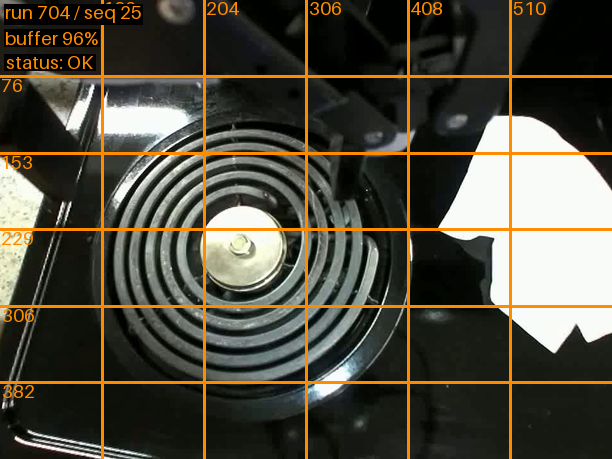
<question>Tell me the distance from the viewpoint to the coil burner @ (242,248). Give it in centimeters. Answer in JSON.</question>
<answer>{"answer_cm": 32.9}</answer>
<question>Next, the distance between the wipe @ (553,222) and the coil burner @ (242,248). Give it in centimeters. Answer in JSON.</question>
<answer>{"answer_cm": 21.8}</answer>
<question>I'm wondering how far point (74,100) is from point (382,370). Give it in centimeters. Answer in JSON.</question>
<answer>{"answer_cm": 33.7}</answer>
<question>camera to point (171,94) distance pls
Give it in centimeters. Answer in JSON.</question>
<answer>{"answer_cm": 39.3}</answer>
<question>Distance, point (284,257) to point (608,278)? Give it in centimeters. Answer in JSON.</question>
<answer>{"answer_cm": 21.8}</answer>
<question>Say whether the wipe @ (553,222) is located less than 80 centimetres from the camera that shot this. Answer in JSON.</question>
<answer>{"answer": true}</answer>
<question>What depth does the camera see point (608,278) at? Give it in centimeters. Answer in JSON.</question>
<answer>{"answer_cm": 32.0}</answer>
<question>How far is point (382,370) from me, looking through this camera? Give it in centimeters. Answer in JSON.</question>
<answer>{"answer_cm": 31.2}</answer>
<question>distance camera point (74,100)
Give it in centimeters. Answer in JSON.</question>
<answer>{"answer_cm": 40.0}</answer>
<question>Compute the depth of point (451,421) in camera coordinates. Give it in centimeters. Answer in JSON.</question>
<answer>{"answer_cm": 30.1}</answer>
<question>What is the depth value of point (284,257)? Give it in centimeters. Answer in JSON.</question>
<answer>{"answer_cm": 33.0}</answer>
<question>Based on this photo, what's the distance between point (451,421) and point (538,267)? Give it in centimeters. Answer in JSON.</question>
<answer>{"answer_cm": 11.9}</answer>
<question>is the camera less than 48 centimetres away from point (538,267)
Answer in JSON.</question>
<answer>{"answer": true}</answer>
